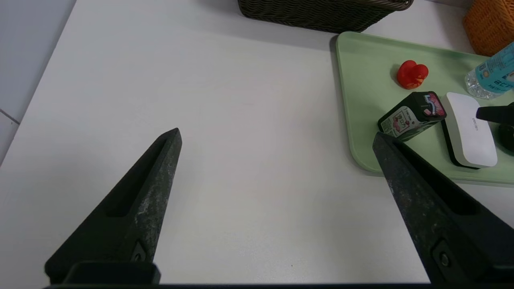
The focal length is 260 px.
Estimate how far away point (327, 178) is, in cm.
35.2
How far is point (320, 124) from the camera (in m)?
0.386
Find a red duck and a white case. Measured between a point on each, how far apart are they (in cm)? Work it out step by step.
Red duck: at (412, 74), depth ≈ 42.5 cm
White case: at (469, 130), depth ≈ 39.3 cm
Offset across the image ≈ 11.7 cm
Depth offset = 42.5 − 39.3 = 3.2 cm
Straight-line distance = √(offset across the image² + depth offset²) = √(11.7² + 3.2²) = 12.1 cm
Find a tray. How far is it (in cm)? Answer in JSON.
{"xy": [361, 100], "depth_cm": 41.8}
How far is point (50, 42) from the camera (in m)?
0.357
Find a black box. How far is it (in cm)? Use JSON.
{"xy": [412, 114], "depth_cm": 33.6}
